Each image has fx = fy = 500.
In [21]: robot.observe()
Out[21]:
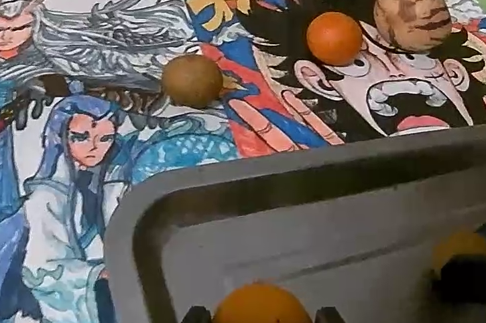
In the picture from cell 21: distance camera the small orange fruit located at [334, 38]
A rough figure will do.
28 centimeters
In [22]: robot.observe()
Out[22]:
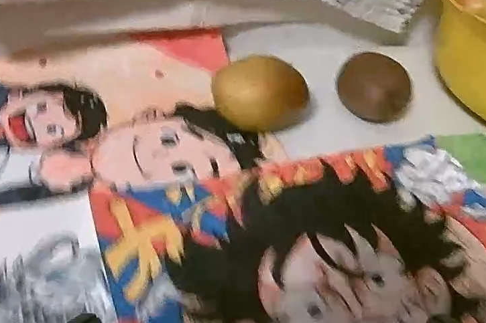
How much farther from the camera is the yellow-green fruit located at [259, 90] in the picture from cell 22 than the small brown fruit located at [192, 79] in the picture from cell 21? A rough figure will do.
9 centimeters
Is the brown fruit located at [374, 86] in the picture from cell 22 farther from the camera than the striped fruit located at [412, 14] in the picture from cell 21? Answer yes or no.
yes
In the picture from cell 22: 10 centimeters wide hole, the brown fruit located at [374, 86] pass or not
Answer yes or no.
yes
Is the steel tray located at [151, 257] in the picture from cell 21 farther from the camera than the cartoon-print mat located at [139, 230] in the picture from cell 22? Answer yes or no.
no
